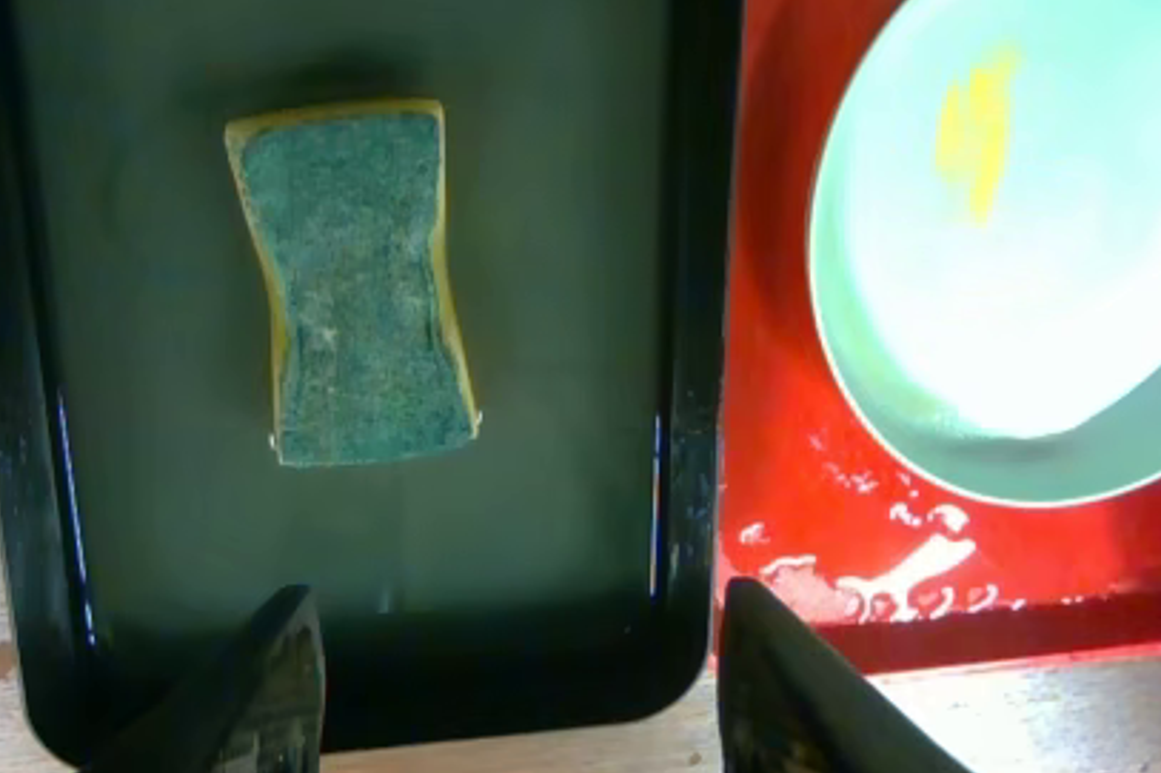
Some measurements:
How wide is the sponge near [338, 164], so I know how far to open the claw? In cm, please. Roughly is fine. 5 centimeters.
Please report the distance between the lens and the sponge near [338, 164]. In cm, please. Roughly is fine. 23 centimeters.
Estimate the physical length of the sponge near [338, 164] from the picture. In cm, please. Roughly is fine. 9 centimeters.
Based on this photo, what's the distance between the sponge near [338, 164] and the red tray near [934, 577]? In cm, please. Roughly is fine. 25 centimeters.
